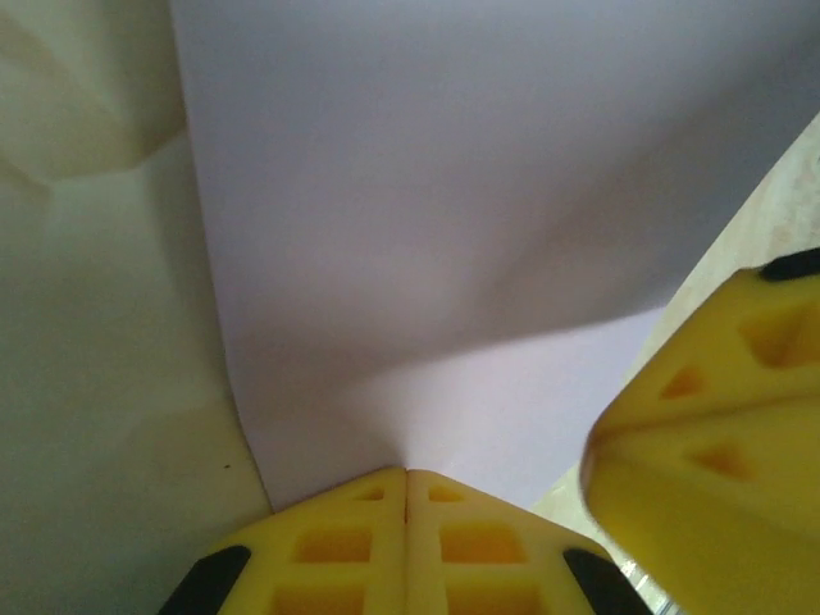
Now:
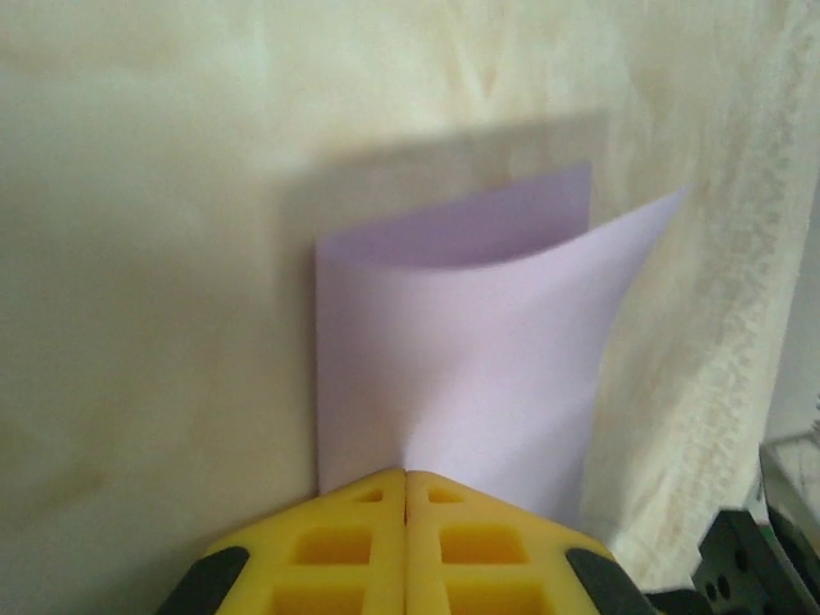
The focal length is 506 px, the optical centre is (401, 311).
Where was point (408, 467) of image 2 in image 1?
moved
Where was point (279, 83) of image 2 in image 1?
out of view
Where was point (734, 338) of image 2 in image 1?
out of view
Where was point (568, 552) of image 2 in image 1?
on the gripper
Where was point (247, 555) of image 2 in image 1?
on the gripper
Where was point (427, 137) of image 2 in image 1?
out of view
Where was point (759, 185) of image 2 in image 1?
out of view
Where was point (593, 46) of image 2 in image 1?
out of view
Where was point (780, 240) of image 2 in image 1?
out of view
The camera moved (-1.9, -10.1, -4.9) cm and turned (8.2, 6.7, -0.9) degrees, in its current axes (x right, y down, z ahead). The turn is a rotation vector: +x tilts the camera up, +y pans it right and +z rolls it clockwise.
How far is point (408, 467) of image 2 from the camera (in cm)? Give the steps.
Same point in image 1: it moved, so can't triangulate
Estimated depth ≈ 9.5 cm
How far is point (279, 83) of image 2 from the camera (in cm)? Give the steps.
Same point in image 1: out of view, so can't triangulate
Estimated depth ≈ 6.4 cm
